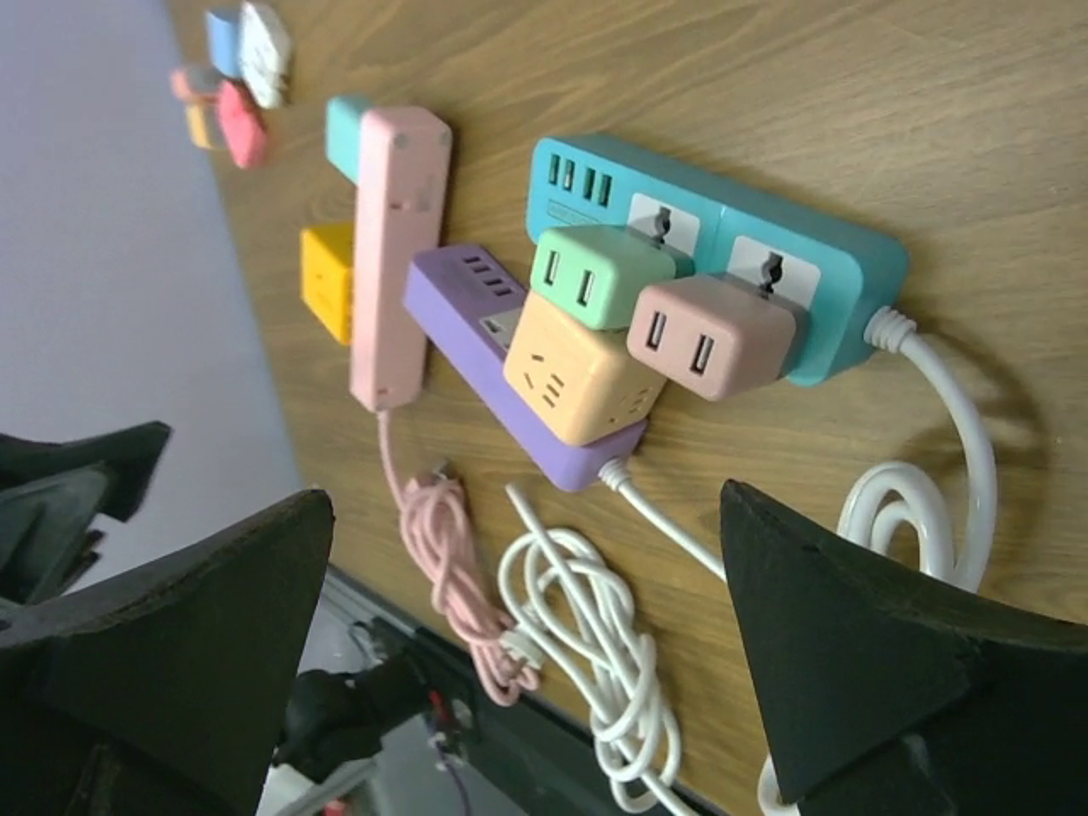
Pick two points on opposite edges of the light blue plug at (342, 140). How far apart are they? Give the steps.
Physical span ≈ 4.2 cm
Endpoints: (338, 167), (351, 93)
Span in the image = √((351 - 338)² + (167 - 93)²) = 75 px
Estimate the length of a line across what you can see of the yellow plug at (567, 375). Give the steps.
Physical span ≈ 6.9 cm
Endpoints: (508, 350), (647, 409)
Span in the image = √((647 - 508)² + (409 - 350)²) = 151 px
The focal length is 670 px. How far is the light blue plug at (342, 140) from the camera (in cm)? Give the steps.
Depth = focal length × physical span / span in the image = 670 × 4.2 / 75 = 37.5 cm
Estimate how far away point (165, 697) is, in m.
0.084
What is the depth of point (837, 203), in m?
0.233
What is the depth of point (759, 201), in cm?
24.0
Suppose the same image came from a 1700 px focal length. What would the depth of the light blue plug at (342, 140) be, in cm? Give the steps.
Depth = focal length × physical span / span in the image = 1700 × 4.2 / 75 = 95.2 cm
